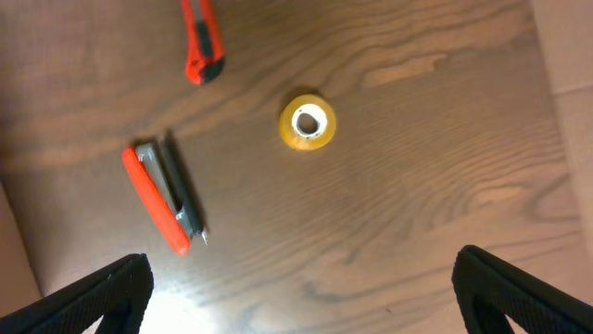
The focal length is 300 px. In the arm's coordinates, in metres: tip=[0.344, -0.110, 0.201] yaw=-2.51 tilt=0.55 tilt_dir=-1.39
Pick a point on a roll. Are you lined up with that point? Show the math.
Roll: pixel (308, 116)
Spot straight below the gripper: (239, 213)
Error right in the picture ≈ 0.069 m
Error up in the picture ≈ 0.101 m
Picture right, in the arm's axes = (cos(yaw), sin(yaw)) = (cos(-2.51), sin(-2.51)) = (-0.807, -0.590)
Picture up, in the arm's axes = (-sin(yaw), cos(yaw)) = (0.590, -0.807)
Move = error right * picture right + error up * picture up = 0.069 * (-0.807, -0.590) + 0.101 * (0.590, -0.807) = (0.004, -0.122) m
Target = tip + move = (0.344, -0.110) + (0.004, -0.122) = (0.348, -0.232) m
Length of the move = sqrt(0.004^2 + (-0.122)^2) = 0.122 m
Lined up (within 0.02 m)? 0.122 >= 0.02, so no
